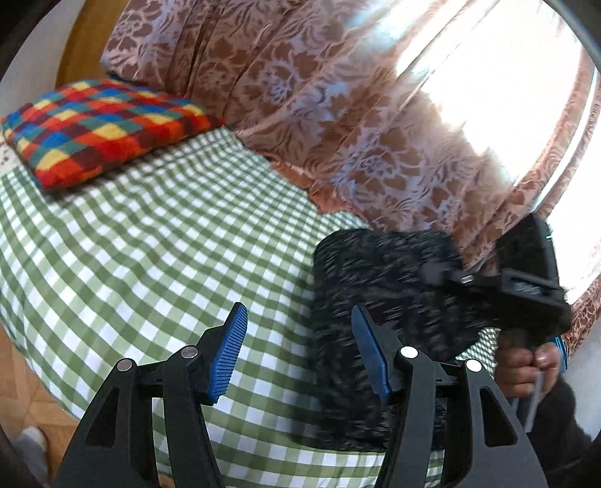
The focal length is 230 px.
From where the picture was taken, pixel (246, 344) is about 20.9 centimetres away.
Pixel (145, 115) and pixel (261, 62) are 27.8 centimetres apart.
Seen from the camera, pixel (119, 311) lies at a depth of 15.1 centimetres.
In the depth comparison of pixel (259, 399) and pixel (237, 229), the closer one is pixel (259, 399).
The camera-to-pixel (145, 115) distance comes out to 28.9 centimetres.
